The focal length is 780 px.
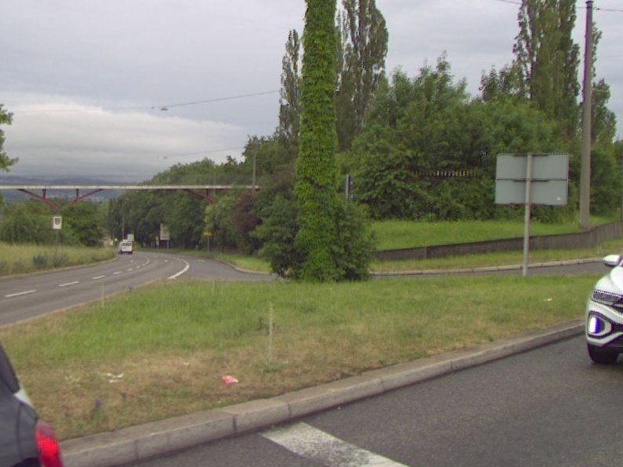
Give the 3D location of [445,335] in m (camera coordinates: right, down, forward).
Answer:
(1.60, 1.23, 10.23)

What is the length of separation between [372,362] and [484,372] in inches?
50.9

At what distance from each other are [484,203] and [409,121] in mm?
6713

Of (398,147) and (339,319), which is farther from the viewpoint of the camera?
(398,147)

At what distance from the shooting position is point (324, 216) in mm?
23510

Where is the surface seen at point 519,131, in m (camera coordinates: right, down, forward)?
(11.10, -5.39, 46.15)

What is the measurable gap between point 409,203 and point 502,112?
7.23m

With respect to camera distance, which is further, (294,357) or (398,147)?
(398,147)

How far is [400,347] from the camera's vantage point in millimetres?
9318

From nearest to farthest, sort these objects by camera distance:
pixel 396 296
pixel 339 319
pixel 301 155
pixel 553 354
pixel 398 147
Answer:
pixel 553 354, pixel 339 319, pixel 396 296, pixel 301 155, pixel 398 147

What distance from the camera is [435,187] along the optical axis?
4617 centimetres

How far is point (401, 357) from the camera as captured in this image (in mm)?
8597

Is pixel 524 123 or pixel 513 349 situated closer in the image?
pixel 513 349

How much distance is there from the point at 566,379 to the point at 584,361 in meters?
1.35

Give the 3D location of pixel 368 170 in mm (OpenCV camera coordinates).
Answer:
(3151, -3547, 47674)

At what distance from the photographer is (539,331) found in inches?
437

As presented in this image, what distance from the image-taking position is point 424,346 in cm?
934

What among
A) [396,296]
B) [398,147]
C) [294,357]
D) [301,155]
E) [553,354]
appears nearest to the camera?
[294,357]

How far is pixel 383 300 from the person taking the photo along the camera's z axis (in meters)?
14.7

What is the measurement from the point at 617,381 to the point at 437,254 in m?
28.9

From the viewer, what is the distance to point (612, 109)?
85544 mm

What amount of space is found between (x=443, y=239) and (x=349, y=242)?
48.1 feet

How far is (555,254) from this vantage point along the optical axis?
36152 millimetres
